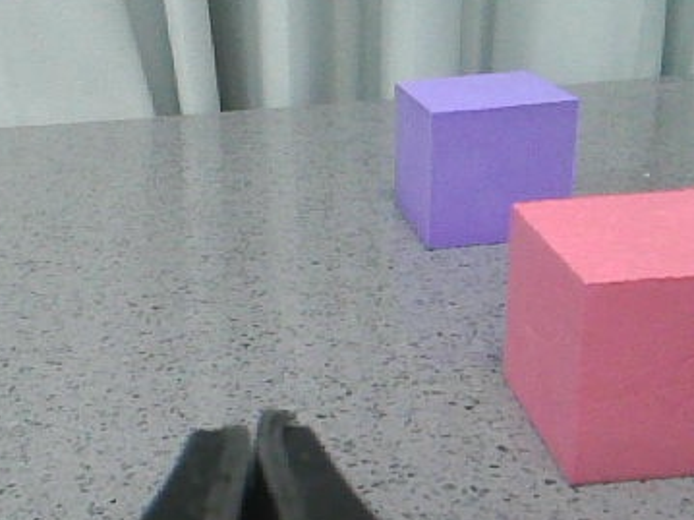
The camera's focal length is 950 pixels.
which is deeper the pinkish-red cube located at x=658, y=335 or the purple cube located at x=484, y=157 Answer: the purple cube
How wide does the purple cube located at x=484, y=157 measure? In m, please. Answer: 0.080 m
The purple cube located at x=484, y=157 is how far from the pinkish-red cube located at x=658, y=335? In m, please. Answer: 0.166 m
